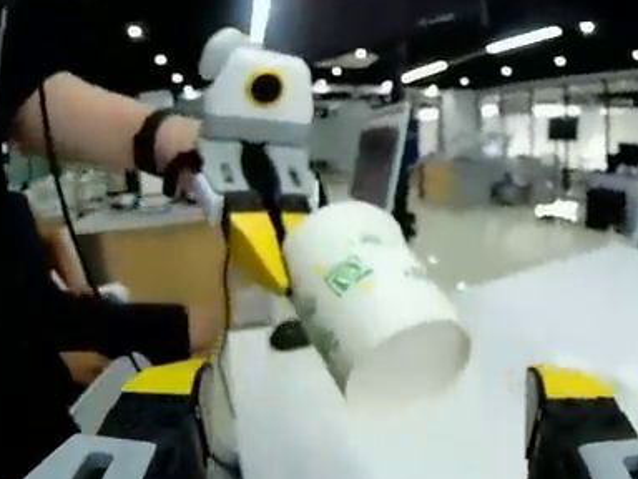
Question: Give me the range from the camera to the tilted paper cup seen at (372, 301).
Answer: 0.127 m.

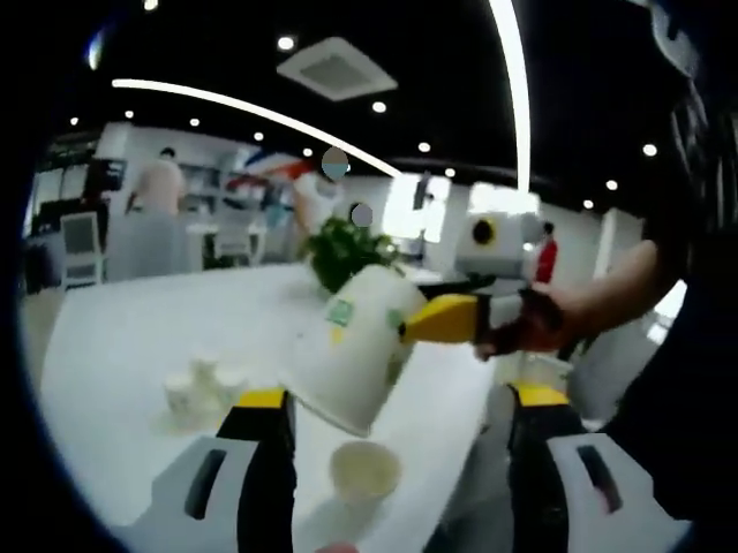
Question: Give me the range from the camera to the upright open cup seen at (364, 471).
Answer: 0.194 m.

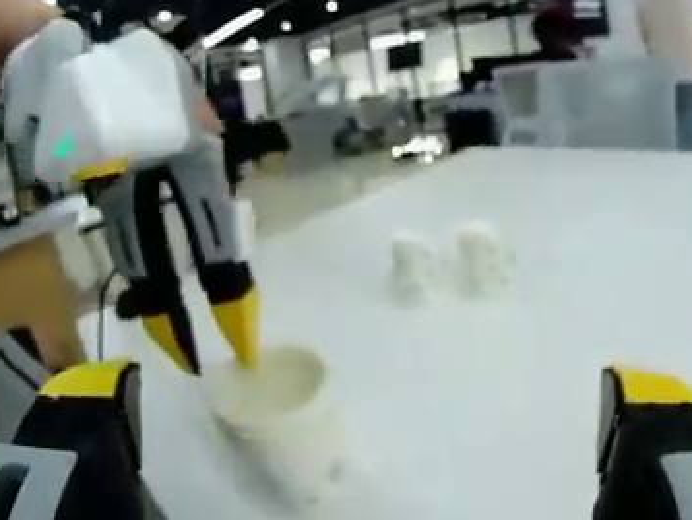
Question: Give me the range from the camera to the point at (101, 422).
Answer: 0.075 m.

